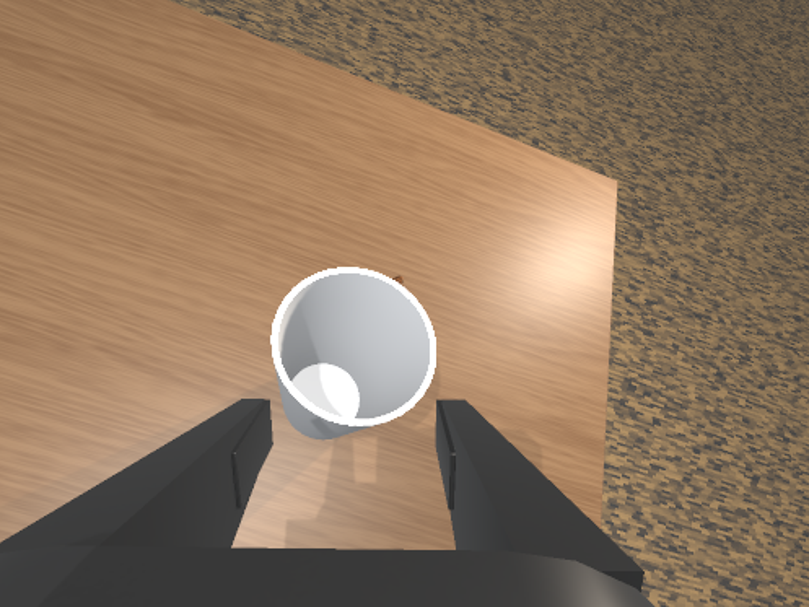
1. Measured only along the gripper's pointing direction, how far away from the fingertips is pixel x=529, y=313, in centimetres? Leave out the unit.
25.8
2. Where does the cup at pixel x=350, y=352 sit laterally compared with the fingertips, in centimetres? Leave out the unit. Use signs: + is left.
1.4
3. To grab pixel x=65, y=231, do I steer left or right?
left
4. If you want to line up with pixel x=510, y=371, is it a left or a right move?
right
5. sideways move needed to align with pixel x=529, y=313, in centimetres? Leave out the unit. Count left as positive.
-12.6
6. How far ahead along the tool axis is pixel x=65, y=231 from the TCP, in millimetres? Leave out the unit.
196
